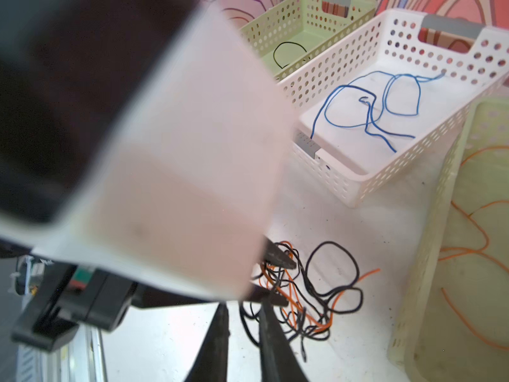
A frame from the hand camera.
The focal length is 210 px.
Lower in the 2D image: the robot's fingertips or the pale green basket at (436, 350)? the pale green basket at (436, 350)
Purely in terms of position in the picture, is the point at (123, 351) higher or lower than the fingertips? lower
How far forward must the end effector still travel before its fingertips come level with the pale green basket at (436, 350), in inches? 2.2 inches
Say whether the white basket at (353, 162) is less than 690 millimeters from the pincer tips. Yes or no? yes
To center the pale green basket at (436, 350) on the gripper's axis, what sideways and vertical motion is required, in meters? 0.192 meters to the right, 0.136 meters down
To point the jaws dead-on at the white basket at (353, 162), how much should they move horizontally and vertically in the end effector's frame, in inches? 7.1 inches to the right, 1.0 inches down
